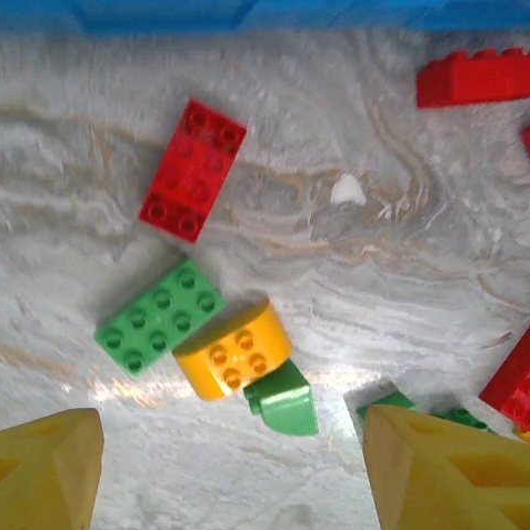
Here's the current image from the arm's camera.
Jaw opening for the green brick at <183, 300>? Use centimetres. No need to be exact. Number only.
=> 3
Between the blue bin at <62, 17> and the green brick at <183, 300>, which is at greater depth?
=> green brick
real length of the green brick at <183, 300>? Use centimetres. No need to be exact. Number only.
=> 6
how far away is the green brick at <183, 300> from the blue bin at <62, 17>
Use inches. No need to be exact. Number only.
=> 5
